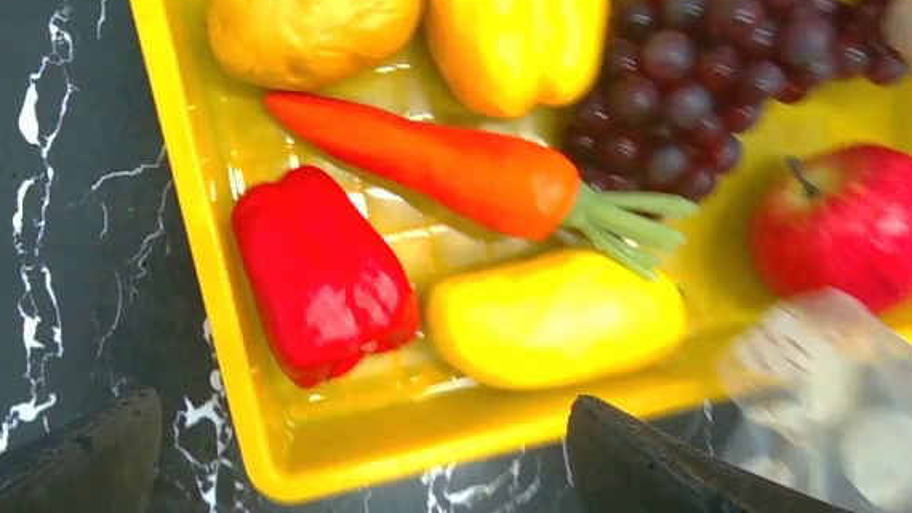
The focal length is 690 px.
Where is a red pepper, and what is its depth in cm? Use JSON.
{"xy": [335, 296], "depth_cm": 27.2}
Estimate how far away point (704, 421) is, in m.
0.373
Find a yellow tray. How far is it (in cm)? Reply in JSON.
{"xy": [400, 417], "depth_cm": 33.1}
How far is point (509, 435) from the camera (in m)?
0.297
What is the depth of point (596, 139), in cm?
31.7
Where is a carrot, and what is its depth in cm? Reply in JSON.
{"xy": [504, 181], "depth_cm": 29.0}
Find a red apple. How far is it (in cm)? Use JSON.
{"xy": [852, 216], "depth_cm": 28.9}
